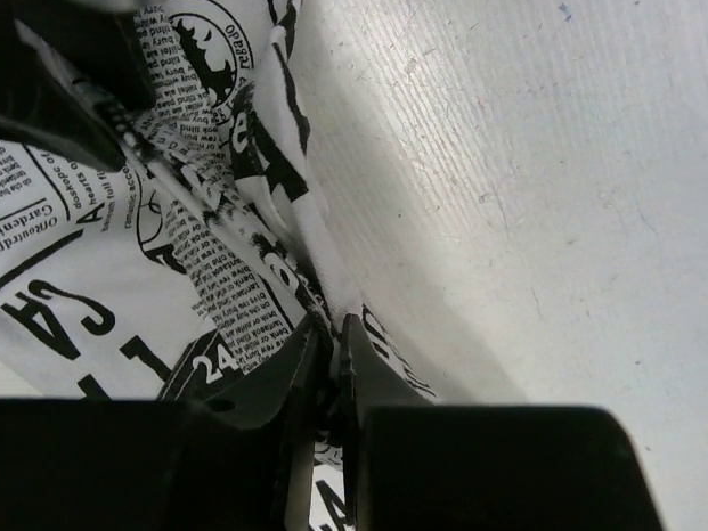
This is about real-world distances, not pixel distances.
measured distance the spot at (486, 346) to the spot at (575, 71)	13.2 cm
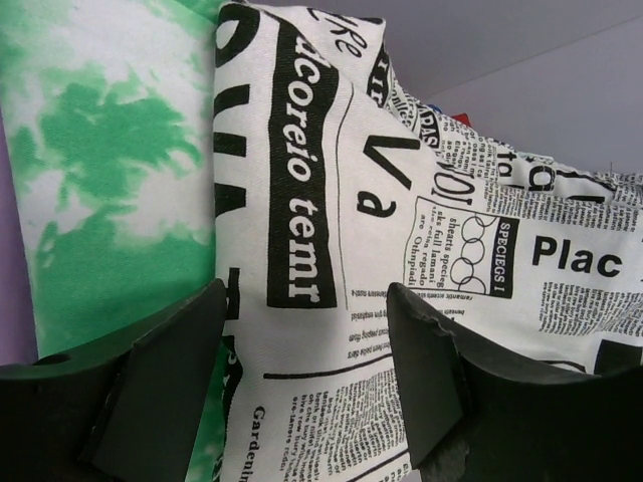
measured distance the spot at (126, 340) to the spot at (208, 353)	4.3 cm
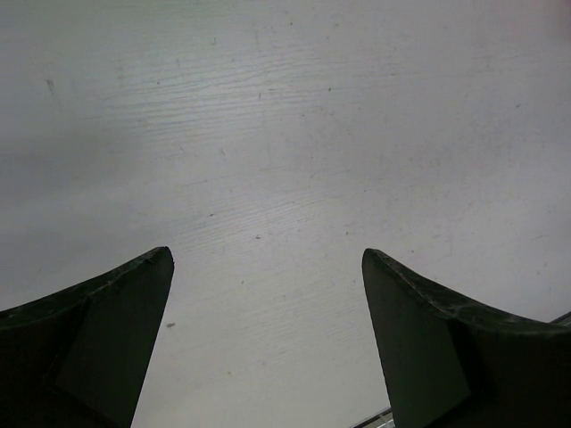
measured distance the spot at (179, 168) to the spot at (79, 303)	19.8 cm
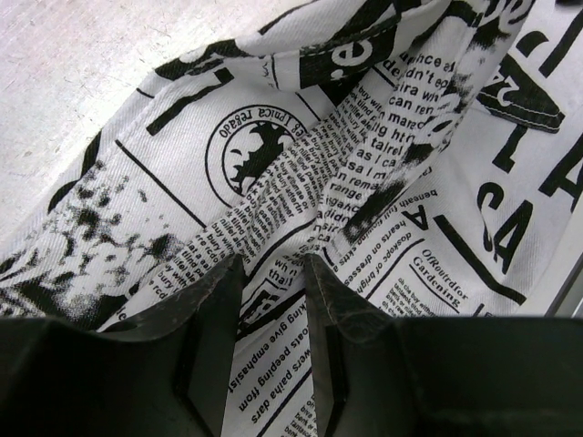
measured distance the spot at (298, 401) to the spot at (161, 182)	11.4 cm
